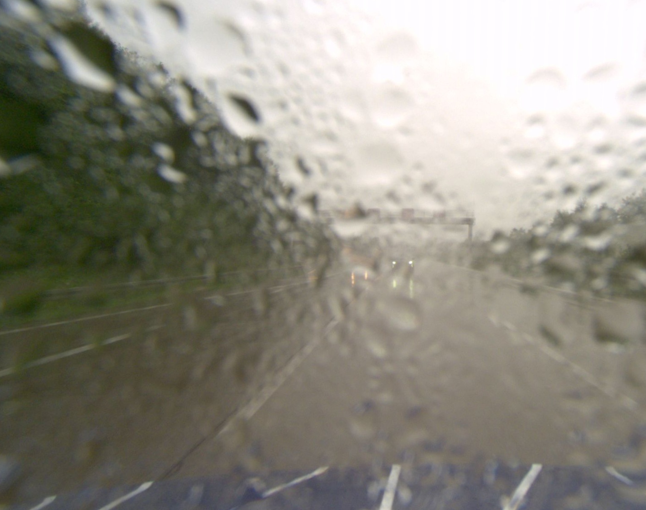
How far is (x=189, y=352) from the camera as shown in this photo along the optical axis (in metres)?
7.97

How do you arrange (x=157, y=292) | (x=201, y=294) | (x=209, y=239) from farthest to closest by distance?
(x=209, y=239) → (x=201, y=294) → (x=157, y=292)

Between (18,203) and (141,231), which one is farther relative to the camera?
(141,231)

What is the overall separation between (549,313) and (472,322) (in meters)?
2.43

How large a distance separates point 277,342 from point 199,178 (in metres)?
53.6

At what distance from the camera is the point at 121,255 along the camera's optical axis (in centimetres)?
2288

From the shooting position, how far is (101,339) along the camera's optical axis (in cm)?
1005

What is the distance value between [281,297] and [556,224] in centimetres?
7193

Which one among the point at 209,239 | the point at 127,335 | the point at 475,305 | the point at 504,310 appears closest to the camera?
the point at 127,335

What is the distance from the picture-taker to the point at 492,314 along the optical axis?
34.4 ft

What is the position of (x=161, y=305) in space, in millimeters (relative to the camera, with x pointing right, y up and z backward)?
(-5571, -1838, -16301)

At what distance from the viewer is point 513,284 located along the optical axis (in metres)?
19.1

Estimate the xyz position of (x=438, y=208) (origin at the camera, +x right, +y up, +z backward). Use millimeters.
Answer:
(15269, 5911, -51736)

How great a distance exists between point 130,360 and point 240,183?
64.2 metres

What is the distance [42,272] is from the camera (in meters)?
19.2

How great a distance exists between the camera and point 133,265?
24.4m

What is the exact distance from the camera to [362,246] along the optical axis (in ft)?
34.1

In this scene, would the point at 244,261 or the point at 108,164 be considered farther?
the point at 244,261

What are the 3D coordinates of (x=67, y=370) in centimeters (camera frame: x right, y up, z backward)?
(-385, -180, -732)

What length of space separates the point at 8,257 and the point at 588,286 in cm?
2177

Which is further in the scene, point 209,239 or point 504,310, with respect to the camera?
point 209,239

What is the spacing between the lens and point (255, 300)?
16.5 m

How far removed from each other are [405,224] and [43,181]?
1492 inches
